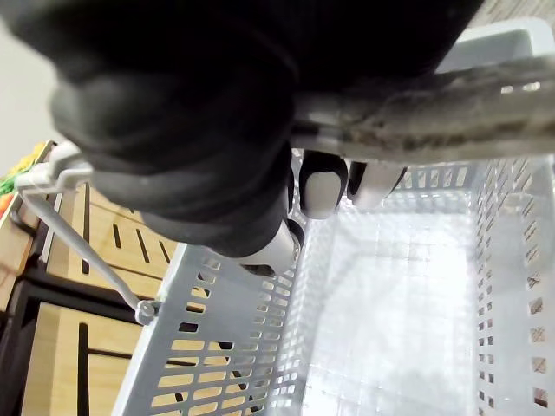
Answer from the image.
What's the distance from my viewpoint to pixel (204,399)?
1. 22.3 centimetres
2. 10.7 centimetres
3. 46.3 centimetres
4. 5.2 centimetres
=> 1
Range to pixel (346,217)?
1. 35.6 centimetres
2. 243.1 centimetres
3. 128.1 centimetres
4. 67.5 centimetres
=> 1
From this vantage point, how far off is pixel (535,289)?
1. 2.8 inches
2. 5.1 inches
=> 2
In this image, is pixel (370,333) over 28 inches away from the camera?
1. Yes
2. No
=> 2
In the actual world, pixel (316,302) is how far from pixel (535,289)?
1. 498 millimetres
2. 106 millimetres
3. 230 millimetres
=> 3
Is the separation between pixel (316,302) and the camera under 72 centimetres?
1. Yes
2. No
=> 1
